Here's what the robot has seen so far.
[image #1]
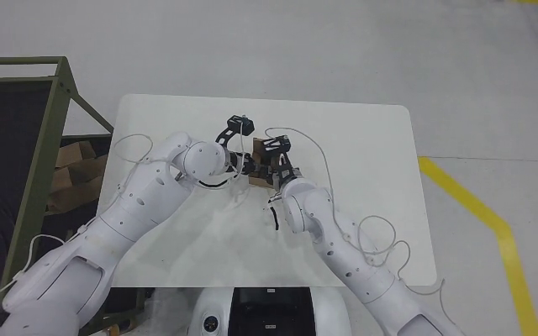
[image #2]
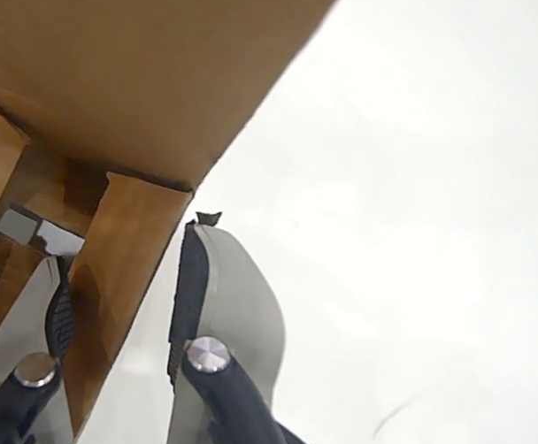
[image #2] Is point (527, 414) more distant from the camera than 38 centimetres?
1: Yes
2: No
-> 2: No
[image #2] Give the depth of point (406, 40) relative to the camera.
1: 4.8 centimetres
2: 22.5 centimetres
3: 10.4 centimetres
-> 2: 22.5 centimetres
